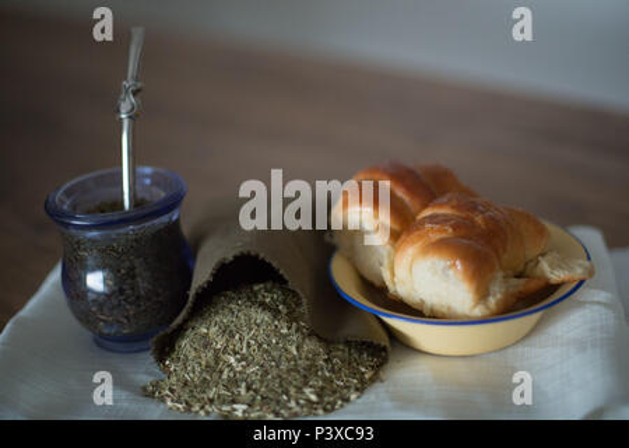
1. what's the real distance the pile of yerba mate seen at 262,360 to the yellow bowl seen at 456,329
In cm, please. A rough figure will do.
About 12 cm, straight-line.
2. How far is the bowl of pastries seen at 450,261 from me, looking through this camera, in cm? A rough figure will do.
Maybe 56 cm.
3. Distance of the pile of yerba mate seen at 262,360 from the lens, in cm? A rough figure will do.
It's roughly 58 cm from the lens.
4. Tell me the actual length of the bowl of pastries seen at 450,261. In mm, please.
About 149 mm.
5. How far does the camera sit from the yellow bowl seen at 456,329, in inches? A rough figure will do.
That's 23 in.
